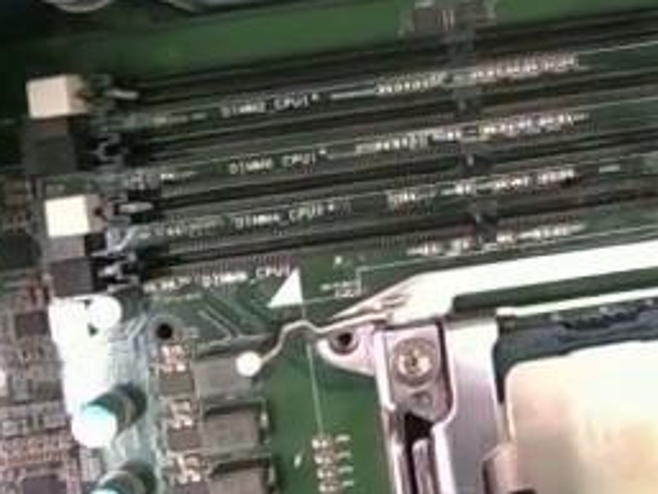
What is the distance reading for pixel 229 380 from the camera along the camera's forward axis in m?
0.185

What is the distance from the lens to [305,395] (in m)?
0.191

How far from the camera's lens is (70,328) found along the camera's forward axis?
0.628ft

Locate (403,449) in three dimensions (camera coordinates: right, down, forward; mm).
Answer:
(14, 36, 186)

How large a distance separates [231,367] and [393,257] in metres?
0.035

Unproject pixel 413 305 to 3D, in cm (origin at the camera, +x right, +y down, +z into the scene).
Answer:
(1.6, 1.0, 18.6)

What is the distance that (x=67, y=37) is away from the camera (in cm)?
18.8

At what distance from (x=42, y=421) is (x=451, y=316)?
77 mm

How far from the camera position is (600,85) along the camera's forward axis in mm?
181

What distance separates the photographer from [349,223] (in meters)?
0.187

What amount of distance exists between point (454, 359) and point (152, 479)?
0.060 m

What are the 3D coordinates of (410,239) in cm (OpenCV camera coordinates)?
(1.5, -0.2, 18.6)

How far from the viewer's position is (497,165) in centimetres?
18.3

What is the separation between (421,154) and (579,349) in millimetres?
45

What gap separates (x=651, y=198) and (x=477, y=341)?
4.1cm

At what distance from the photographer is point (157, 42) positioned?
18.6cm

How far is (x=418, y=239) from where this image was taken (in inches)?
7.33

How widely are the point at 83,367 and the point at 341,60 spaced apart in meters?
0.073
